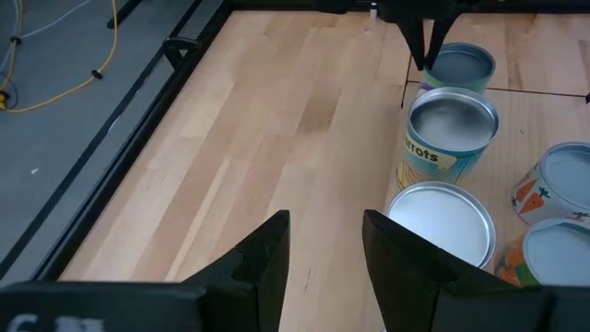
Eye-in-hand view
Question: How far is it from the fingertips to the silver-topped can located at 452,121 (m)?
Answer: Approx. 0.189 m.

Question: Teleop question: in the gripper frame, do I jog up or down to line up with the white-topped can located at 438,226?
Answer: Down.

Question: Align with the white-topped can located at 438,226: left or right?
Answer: Right.

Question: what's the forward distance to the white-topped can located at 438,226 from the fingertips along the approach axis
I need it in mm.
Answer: Approx. 80 mm.

